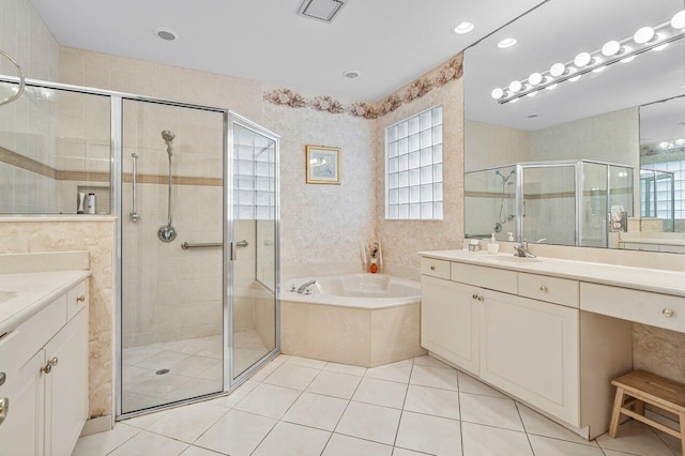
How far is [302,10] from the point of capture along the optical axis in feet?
6.86

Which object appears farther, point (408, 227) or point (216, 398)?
point (408, 227)

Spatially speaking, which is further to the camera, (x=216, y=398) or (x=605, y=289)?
(x=216, y=398)

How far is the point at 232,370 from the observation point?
6.89 feet

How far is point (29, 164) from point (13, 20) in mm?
822

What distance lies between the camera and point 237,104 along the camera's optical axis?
3102mm

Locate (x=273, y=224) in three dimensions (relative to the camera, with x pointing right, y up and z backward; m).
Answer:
(-0.60, 0.03, -2.73)

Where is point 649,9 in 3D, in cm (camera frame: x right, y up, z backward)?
(159, 114, -163)

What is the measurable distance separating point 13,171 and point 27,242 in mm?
589

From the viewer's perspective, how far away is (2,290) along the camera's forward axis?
1.20m

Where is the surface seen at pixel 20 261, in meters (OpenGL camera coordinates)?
(-1.53, -0.16, -1.49)

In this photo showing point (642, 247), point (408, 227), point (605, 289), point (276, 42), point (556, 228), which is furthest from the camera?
point (408, 227)

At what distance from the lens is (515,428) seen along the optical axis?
1.65 meters

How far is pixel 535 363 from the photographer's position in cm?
168

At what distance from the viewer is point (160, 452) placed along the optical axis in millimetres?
1504

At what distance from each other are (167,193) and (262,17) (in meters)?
1.51

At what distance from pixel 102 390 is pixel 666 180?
3139 millimetres

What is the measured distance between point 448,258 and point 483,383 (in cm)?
87

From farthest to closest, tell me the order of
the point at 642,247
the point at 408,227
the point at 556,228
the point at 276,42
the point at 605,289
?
the point at 408,227 → the point at 276,42 → the point at 556,228 → the point at 642,247 → the point at 605,289

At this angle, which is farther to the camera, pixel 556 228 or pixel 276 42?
pixel 276 42

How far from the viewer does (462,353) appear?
2137 millimetres

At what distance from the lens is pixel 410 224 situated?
3273 mm

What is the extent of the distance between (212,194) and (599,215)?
2.59 meters
